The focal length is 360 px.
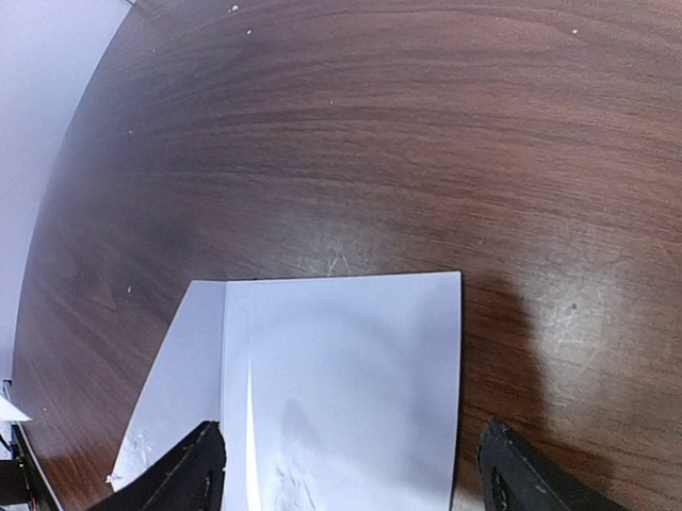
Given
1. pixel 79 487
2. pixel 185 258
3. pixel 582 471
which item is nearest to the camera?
pixel 582 471

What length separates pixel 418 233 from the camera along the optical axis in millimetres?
134

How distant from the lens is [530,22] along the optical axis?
128 mm

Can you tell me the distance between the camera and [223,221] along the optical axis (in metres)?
0.18

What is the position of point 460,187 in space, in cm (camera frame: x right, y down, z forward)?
(4.3, -2.5, 13.0)

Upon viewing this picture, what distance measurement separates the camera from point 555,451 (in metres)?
0.09

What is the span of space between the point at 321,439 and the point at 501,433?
0.252ft

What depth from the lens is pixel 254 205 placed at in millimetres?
176

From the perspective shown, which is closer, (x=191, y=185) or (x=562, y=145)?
(x=562, y=145)

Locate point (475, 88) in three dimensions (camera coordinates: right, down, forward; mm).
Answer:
(54, -69, 134)

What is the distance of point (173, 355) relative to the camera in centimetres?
18.1

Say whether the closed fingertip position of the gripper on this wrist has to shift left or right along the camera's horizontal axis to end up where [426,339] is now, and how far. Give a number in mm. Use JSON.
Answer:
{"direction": "right", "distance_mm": 27}

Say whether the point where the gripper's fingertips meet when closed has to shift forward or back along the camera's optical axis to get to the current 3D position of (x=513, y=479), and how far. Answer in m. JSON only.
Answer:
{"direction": "back", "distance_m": 0.023}

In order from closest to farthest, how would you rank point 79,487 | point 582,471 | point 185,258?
1. point 582,471
2. point 185,258
3. point 79,487

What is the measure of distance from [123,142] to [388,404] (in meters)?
0.31

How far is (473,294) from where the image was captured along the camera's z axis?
120mm

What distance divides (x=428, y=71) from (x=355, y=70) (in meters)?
0.04

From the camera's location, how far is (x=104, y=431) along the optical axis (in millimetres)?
208

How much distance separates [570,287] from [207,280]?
166 mm

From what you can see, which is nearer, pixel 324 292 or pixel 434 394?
pixel 434 394

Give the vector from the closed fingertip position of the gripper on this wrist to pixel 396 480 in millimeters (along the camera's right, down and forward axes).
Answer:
(17, 29, 22)

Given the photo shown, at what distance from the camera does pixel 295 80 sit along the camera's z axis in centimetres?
18.4

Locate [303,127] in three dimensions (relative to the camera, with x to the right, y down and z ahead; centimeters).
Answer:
(-2.1, -6.3, 17.2)

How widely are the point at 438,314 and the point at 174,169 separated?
0.633 ft

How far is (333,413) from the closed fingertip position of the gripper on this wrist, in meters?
0.04

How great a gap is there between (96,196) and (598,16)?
1.289ft

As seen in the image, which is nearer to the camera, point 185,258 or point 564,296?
point 564,296
